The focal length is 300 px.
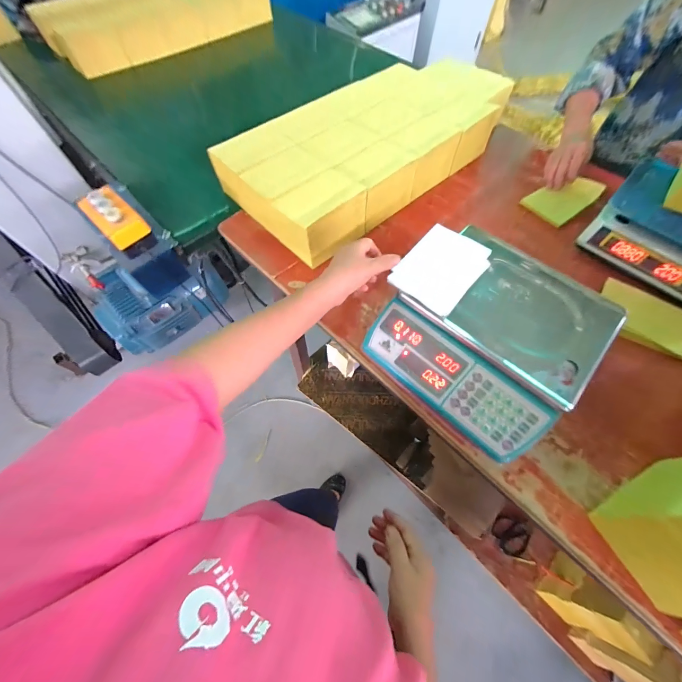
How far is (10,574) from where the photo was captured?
12.6cm

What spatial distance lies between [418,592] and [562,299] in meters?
0.474

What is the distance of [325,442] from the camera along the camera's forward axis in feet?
4.302

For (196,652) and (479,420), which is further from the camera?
(479,420)

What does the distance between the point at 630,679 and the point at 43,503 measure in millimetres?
1080

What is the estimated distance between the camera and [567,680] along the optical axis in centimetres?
95.1

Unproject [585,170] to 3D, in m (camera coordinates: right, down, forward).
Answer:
(0.738, -0.514, 0.902)

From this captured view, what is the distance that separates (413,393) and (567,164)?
2.314 feet

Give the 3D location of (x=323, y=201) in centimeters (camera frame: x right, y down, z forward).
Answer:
(-3.3, -27.0, 57.8)

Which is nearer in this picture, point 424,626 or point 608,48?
point 424,626

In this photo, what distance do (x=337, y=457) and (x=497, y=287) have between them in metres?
1.023

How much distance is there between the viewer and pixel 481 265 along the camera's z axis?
51.0 cm

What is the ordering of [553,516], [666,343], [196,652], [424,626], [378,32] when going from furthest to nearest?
[378,32], [666,343], [553,516], [424,626], [196,652]

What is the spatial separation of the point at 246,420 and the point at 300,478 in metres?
0.338

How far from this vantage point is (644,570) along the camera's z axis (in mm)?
376

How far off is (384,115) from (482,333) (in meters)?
0.617

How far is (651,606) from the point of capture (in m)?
0.375

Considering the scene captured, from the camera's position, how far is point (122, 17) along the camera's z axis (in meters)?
1.059

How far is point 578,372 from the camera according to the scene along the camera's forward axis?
424 mm

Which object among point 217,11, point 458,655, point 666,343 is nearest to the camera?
point 666,343

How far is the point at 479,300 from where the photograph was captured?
484 millimetres

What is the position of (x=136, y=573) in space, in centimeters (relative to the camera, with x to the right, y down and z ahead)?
(-10.9, 12.3, 15.9)
